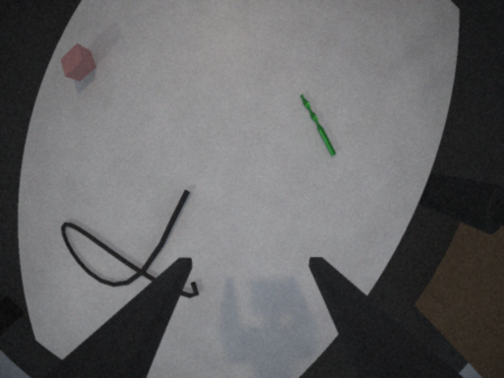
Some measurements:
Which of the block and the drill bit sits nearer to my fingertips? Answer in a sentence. Looking at the block and the drill bit, the one closer to the robot's fingers is the drill bit.
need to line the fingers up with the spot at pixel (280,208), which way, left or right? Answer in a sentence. The lateral correction needed for the spot at pixel (280,208) is to the right.
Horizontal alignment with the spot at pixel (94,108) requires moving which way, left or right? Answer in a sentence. To line up with the spot at pixel (94,108), the gripper must shift left.
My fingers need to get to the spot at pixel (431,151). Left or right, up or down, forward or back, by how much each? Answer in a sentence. Expressed in the hand's own frame, the displacement to the spot at pixel (431,151) is 23.2 cm right, 6.4 cm up and 13.0 cm forward.
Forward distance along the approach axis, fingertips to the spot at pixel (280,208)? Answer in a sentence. The along-axis distance from the fingertips to the spot at pixel (280,208) works out to 12.6 cm.
